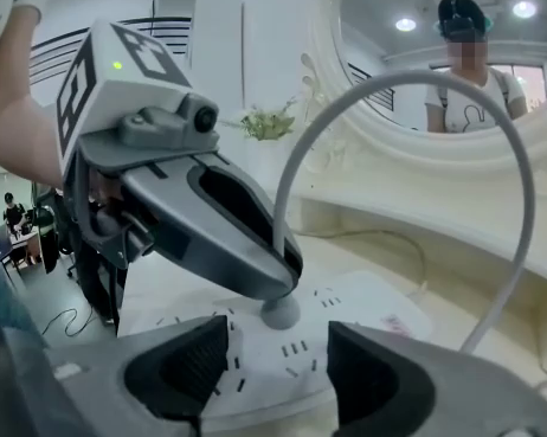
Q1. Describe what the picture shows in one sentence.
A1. A hand-held gripper with a marker-covered cube on it is at a grey plug with a cable on a white power strip, on a white dressing table with a mirror.

Q2. Distance of point (207, 207) from the lens? [centimetres] Roughly is fine.
A2. 11cm

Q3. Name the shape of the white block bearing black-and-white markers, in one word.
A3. Cube

Q4. Give the depth of point (335, 257) relative to the camera. [centimetres] Roughly is fine.
A4. 26cm

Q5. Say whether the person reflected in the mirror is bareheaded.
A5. No, they're wearing a cap.

